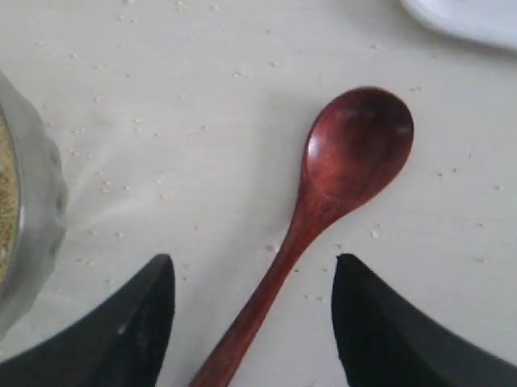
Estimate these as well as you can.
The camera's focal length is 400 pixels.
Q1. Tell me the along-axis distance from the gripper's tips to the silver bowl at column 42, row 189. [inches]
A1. 1.1 in

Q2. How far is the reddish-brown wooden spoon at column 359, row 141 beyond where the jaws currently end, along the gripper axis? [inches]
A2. 2.6 in

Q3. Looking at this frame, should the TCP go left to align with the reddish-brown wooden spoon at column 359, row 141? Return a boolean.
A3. false

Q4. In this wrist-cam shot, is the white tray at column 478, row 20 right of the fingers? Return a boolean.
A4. true

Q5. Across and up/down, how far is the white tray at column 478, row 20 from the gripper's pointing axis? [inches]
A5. 4.0 in to the right, then 2.9 in up

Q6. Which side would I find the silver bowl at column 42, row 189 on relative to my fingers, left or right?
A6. left

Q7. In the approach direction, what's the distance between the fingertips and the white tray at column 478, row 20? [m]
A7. 0.091 m

